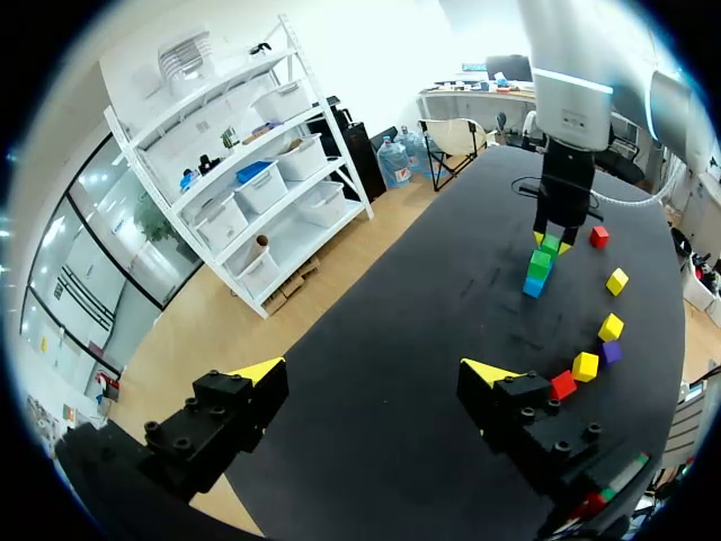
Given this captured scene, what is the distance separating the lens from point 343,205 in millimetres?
1678

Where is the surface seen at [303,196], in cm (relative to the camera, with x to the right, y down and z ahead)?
(-49.6, -57.8, 162.3)

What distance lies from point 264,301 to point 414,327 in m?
1.429

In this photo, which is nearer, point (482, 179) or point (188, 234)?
point (482, 179)

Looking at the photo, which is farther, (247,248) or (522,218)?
(247,248)

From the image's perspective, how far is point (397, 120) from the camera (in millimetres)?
2193

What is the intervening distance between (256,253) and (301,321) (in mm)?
508

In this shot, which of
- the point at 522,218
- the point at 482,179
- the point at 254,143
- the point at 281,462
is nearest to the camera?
the point at 281,462

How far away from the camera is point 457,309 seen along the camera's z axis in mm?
348

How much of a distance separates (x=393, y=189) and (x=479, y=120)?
6.024 feet

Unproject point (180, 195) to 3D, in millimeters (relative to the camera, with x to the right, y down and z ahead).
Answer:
(-1286, -540, 1149)

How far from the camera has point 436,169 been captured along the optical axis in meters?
1.856

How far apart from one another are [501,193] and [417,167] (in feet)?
5.692

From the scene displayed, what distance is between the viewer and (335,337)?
383 mm

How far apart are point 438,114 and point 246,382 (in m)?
3.267

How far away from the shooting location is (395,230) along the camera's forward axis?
66.35 inches

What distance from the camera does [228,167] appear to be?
3.335ft

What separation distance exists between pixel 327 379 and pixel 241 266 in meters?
1.270

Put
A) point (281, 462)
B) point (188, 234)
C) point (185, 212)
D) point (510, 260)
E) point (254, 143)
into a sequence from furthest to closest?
point (185, 212) → point (254, 143) → point (188, 234) → point (510, 260) → point (281, 462)

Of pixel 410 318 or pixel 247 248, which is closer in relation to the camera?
pixel 410 318

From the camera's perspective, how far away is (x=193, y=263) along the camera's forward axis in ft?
8.333

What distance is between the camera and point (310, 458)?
10.05 inches

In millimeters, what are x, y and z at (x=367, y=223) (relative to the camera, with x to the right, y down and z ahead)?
(-28, -407, 1837)
